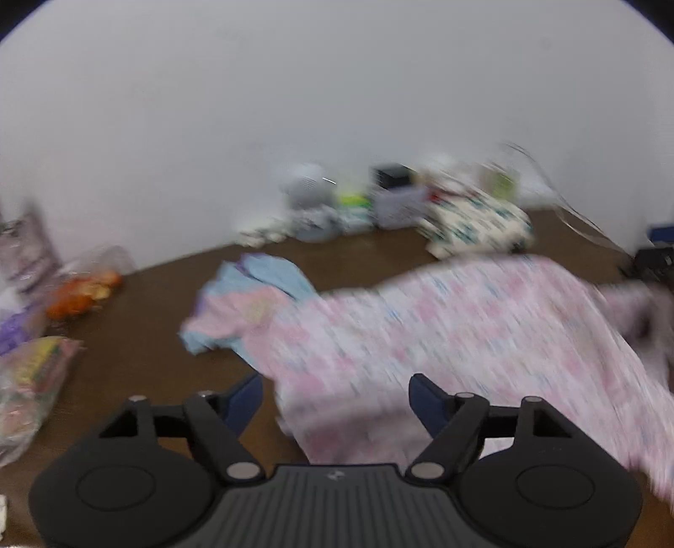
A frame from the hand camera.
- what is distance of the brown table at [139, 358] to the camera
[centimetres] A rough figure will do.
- The brown table at [139, 358] is at a depth of 35 centimetres.
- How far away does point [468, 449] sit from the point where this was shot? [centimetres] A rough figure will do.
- The estimated depth of point [468, 449] from the camera is 7 centimetres.
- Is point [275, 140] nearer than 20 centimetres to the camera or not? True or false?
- False
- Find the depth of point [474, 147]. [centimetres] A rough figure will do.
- The depth of point [474, 147] is 52 centimetres.
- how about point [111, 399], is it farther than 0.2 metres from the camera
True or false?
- True
